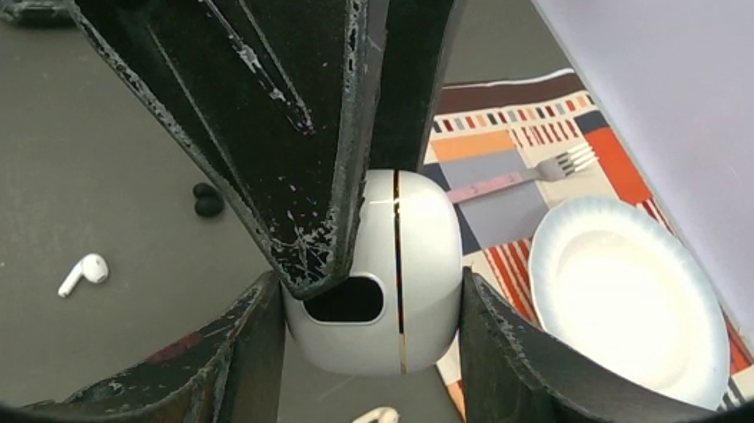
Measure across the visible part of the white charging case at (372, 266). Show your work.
Physical span ≈ 4.9 cm
Endpoints: (369, 373), (376, 170)
Apparent span = √((376 - 369)² + (373 - 170)²) = 203 px
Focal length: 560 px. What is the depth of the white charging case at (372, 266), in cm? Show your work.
Distance from the camera = focal length · physical span / apparent span = 560 · 4.9 / 203 = 13.5 cm
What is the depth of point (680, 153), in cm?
62.1
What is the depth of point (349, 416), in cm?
37.9
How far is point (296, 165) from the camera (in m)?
0.112
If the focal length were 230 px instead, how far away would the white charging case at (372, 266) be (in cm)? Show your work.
Distance from the camera = focal length · physical span / apparent span = 230 · 4.9 / 203 = 5.6 cm
